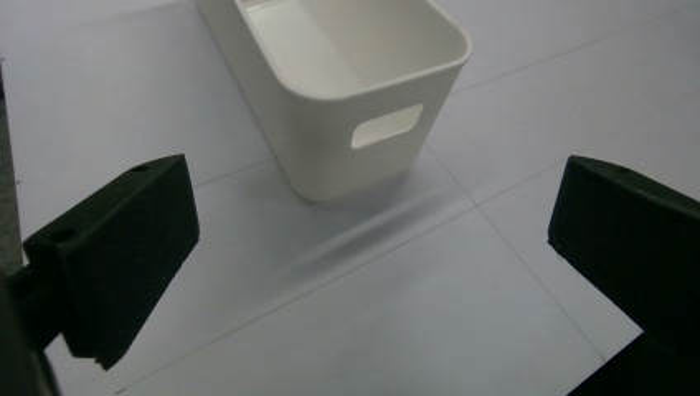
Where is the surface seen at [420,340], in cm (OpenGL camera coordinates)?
(3.7, -7.5, -18.8)

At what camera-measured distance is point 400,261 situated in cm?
21.0

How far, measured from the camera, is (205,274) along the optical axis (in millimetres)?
196

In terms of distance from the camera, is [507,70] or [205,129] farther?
[507,70]

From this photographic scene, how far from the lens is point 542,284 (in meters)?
0.211

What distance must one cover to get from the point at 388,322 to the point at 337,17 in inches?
9.13

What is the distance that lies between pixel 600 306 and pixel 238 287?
207mm

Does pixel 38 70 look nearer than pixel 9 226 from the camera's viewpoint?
No

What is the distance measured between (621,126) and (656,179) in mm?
53

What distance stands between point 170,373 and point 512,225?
21.0cm

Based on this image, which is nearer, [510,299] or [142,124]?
[510,299]

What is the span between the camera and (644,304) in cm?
6.8

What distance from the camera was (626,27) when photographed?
369 millimetres

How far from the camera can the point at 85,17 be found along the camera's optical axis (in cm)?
30.2

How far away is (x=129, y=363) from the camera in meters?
0.169

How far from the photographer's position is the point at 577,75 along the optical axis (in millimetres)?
320

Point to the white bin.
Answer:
[347,91]

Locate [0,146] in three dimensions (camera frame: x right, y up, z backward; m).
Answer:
(-0.224, 0.034, -0.229)
